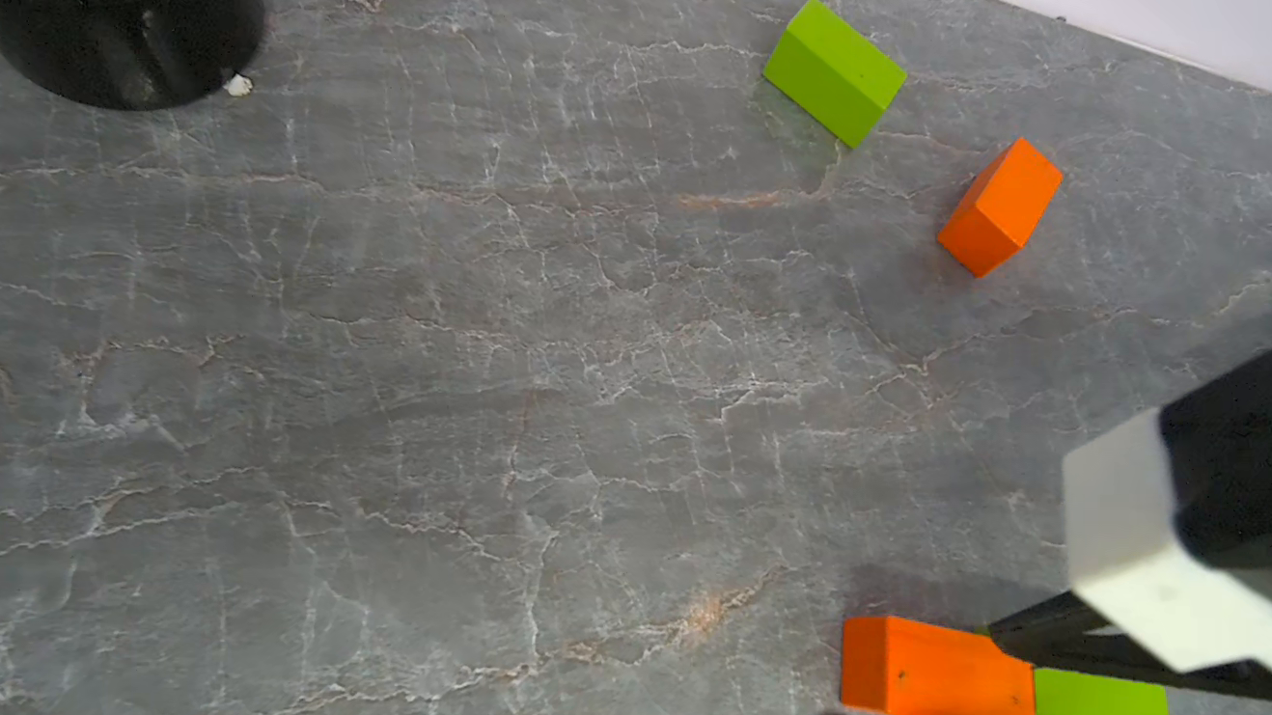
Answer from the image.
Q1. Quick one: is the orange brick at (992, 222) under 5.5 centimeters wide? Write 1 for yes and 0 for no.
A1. 1

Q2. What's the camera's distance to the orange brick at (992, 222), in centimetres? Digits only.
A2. 30.4

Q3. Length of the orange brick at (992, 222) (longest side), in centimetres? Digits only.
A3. 6.4

